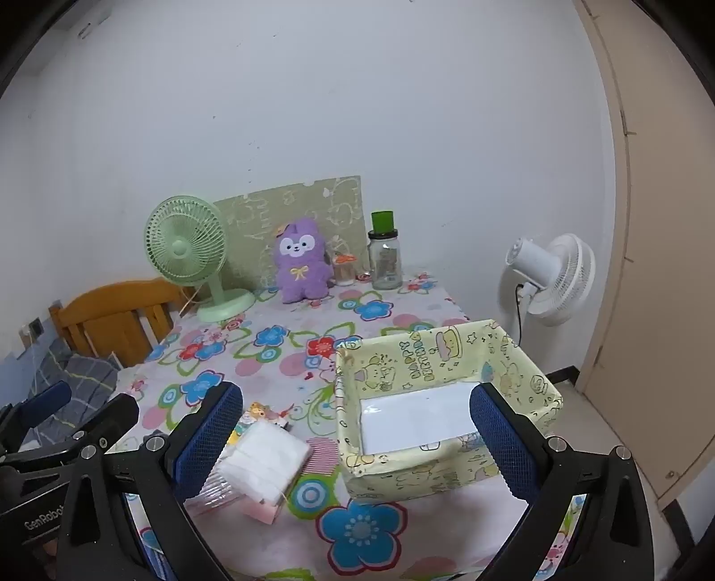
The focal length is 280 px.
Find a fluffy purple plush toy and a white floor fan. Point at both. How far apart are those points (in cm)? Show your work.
Fluffy purple plush toy: at (299, 255), depth ≈ 65.2 cm
White floor fan: at (559, 271), depth ≈ 60.8 cm
Offset in the image plane ≈ 70.5 cm
Depth offset = 65.2 − 60.8 = 4.4 cm
Straight-line distance = √(offset in the image plane² + depth offset²) = √(70.5² + 4.4²) = 70.6 cm
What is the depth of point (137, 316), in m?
0.783
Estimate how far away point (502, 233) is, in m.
0.767
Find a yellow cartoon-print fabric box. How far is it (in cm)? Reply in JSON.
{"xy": [477, 351], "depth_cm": 31.7}
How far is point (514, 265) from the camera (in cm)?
67.0
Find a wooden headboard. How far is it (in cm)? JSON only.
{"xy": [130, 301], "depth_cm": 73.2}
